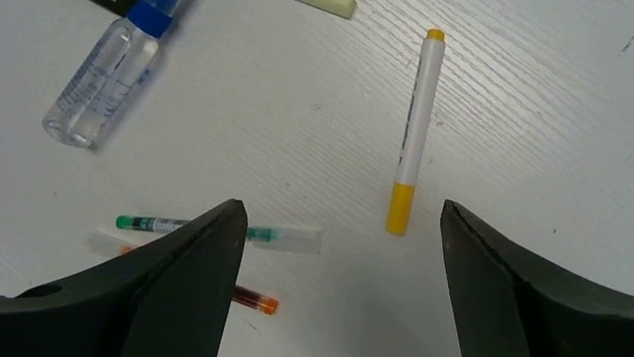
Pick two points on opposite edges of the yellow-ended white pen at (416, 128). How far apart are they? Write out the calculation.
Physical span ≈ 12.3 cm
Endpoints: (395, 234), (437, 29)
Span in pixels = √((437 − 395)² + (234 − 29)²) = 209 px
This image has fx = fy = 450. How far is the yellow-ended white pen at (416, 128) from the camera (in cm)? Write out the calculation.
Distance from the camera = focal length × physical span / span in pixels = 450 × 12.3 / 209 = 26.5 cm
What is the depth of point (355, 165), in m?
0.281
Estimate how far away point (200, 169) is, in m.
0.300
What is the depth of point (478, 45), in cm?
26.5
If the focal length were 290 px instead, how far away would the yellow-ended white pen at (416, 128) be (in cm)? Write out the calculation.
Distance from the camera = focal length × physical span / span in pixels = 290 × 12.3 / 209 = 17.1 cm
